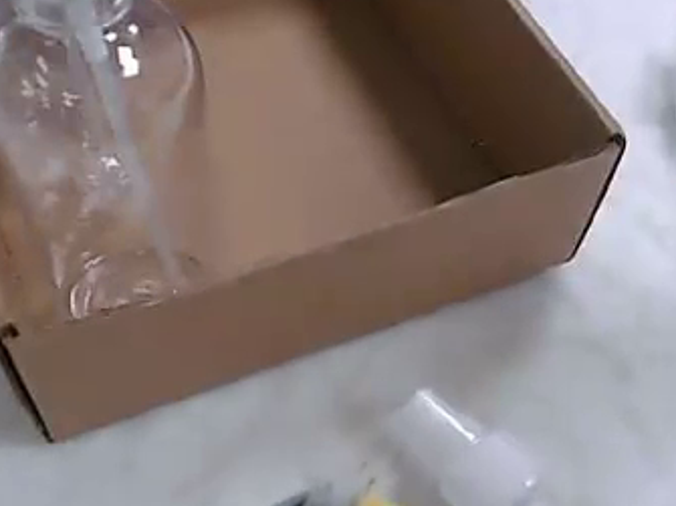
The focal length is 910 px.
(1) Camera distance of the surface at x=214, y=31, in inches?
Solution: Looks like 12.9 in.
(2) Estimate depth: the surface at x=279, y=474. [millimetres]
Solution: I'd say 226 mm.
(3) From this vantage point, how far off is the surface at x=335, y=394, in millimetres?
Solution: Roughly 241 mm from the viewpoint.
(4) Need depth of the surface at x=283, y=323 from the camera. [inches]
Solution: That's 9.1 in.
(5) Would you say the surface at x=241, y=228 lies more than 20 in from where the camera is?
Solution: No.
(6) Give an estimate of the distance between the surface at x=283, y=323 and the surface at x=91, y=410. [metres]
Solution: I get 0.051 m.
